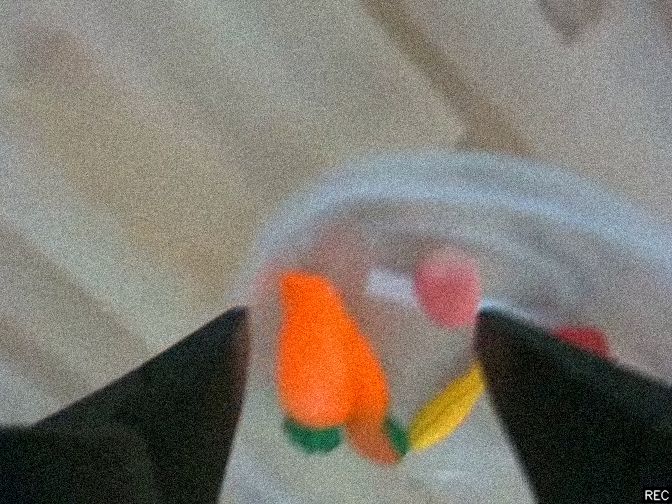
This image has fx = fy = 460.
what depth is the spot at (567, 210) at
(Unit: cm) Approx. 18.4 cm.
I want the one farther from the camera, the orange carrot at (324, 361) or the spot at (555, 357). The orange carrot at (324, 361).
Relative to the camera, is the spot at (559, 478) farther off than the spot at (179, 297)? No.
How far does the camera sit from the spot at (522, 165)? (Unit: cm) Approx. 17.9 cm.
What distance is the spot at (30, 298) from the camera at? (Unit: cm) Approx. 22.5 cm.
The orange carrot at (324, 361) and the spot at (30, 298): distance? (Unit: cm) Approx. 16.2 cm.
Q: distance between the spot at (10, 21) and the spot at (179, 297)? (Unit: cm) Approx. 13.2 cm.
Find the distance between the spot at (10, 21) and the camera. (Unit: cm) Approx. 17.8 cm.
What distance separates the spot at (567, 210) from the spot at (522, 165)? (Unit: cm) Approx. 2.7 cm.
